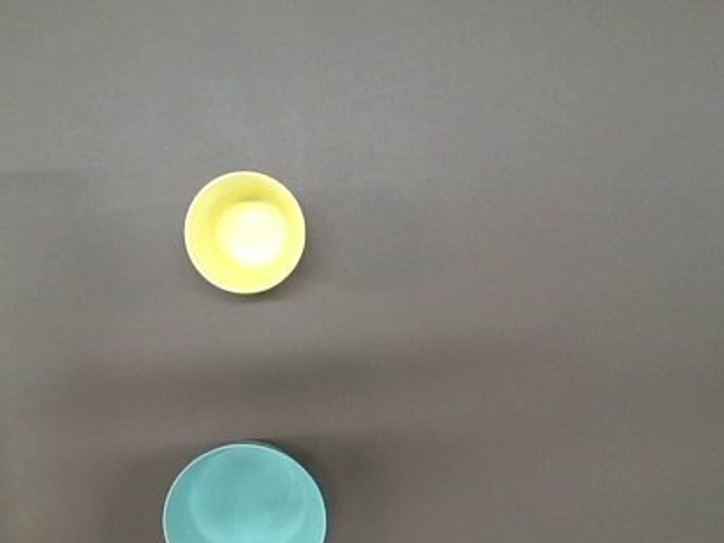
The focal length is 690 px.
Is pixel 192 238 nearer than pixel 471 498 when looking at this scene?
Yes

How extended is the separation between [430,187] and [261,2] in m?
0.183

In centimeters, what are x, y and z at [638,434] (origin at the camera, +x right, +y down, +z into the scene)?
(22.0, 13.1, 56.1)

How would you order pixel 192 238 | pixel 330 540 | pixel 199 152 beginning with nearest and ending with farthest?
pixel 192 238 → pixel 199 152 → pixel 330 540

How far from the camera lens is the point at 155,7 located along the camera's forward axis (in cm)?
49.6

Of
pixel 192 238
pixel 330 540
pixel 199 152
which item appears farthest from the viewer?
pixel 330 540

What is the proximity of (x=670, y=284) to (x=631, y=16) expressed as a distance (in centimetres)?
20.2

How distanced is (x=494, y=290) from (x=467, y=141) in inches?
4.47

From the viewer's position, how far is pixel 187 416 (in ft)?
1.701

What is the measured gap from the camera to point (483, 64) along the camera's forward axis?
1.727 feet

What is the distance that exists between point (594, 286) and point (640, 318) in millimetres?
45

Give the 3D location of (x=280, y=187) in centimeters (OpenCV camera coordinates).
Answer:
(-5.6, -5.7, 47.2)

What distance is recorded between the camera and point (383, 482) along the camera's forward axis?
1.773 feet

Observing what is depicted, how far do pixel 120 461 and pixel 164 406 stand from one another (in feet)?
0.189

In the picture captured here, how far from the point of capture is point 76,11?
48.9cm

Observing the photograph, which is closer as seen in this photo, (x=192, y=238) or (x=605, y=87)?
(x=192, y=238)

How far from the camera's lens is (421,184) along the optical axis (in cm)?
52.7

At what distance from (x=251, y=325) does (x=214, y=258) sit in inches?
2.40

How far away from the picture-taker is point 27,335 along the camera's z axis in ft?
1.640

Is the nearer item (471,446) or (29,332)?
(29,332)

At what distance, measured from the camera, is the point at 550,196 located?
53.9cm

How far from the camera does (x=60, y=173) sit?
49.5 cm

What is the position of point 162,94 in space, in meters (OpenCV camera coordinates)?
(-0.147, -0.130, 0.500)
